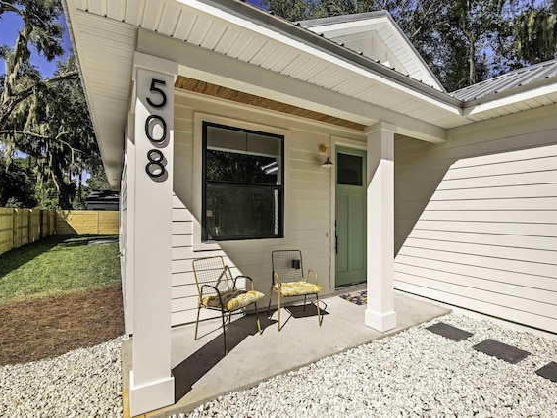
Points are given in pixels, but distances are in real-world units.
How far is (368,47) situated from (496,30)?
9.35 m

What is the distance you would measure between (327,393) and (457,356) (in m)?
1.44

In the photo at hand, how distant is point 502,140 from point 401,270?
2.29 metres

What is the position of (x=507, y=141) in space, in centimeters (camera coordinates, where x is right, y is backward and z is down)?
(279, -340, -82)

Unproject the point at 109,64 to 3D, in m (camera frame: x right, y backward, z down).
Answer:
(-1.30, -2.23, -1.11)

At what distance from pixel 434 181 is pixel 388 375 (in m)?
2.94

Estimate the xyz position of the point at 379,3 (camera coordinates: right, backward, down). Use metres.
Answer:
(3.83, -10.66, -7.74)

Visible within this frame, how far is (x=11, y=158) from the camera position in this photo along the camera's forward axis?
10.3 m

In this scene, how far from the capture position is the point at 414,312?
3709mm

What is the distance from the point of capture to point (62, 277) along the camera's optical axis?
6219mm

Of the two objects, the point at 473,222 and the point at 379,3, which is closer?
the point at 473,222

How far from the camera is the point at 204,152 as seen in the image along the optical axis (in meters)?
3.39

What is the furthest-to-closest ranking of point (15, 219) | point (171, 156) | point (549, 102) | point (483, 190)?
point (15, 219)
point (483, 190)
point (549, 102)
point (171, 156)

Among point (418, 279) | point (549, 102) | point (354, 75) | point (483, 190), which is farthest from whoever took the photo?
point (418, 279)

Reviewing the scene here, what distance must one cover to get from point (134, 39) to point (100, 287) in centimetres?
510

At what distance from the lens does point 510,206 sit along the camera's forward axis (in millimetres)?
3361

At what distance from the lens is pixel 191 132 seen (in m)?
3.31

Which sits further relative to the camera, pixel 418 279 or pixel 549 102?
pixel 418 279

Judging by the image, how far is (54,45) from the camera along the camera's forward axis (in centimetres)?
1016

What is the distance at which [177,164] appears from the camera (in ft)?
10.6

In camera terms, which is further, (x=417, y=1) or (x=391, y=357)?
(x=417, y=1)

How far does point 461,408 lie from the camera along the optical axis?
6.52ft

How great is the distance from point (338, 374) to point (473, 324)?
2173 mm
